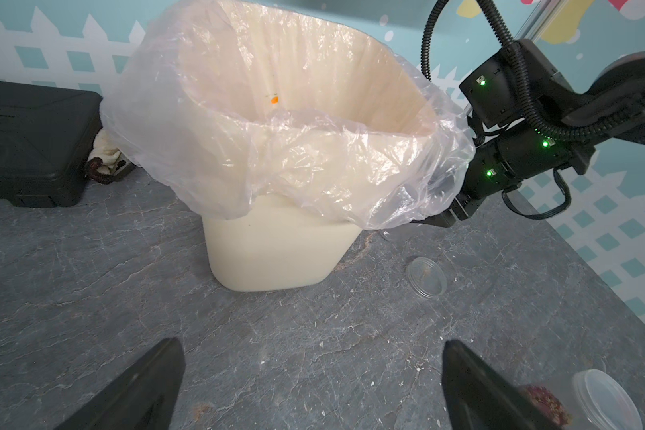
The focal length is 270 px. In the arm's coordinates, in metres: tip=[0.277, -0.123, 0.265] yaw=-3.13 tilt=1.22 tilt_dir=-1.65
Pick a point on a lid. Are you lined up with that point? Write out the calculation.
Lid: pixel (424, 274)
Where the gripper would land if lowered straight down: (252, 427)
Error right in the image ~ 0.260 m
Error up in the image ~ 0.196 m
Image right, in the arm's axes = (cos(yaw), sin(yaw)) = (cos(-3.13), sin(-3.13)) = (-1.000, -0.012)
Image up, in the arm's axes = (-sin(yaw), cos(yaw)) = (0.012, -1.000)
Move = error right * image right + error up * image up = 0.260 * (-1.000, -0.012) + 0.196 * (0.012, -1.000) = (-0.258, -0.199) m
New position = tip + move = (0.277, -0.123) + (-0.258, -0.199) = (0.019, -0.322) m
Distance to move = sqrt((-0.258)**2 + (-0.199)**2) = 0.326 m
Lined up (within 0.02 m)? 0.326 >= 0.02, so no
